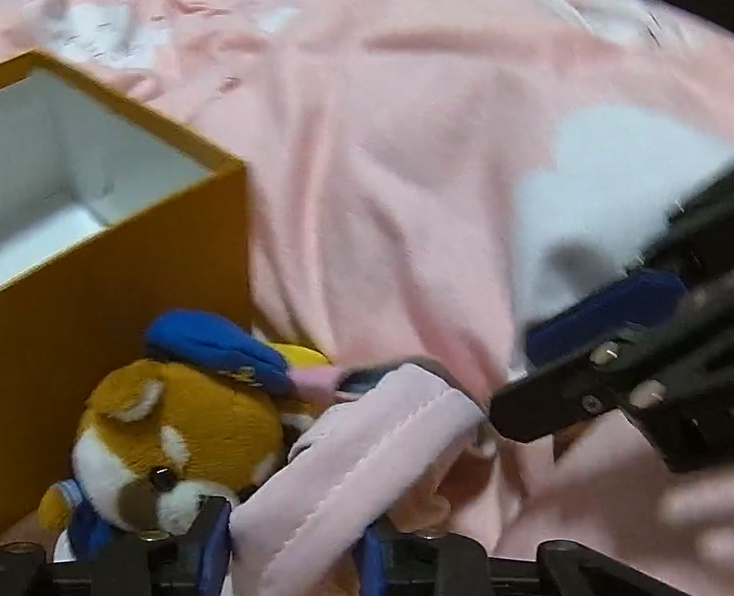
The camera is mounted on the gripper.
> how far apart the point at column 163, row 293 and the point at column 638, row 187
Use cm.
Approximately 19 centimetres.
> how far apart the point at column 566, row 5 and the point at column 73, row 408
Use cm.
Approximately 41 centimetres.
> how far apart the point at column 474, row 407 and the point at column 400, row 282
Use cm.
Approximately 10 centimetres.
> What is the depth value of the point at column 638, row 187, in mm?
That's 198 millimetres.
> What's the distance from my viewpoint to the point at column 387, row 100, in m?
The camera is 0.29 metres from the point at column 387, row 100.
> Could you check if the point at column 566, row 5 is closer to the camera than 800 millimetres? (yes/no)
Yes.
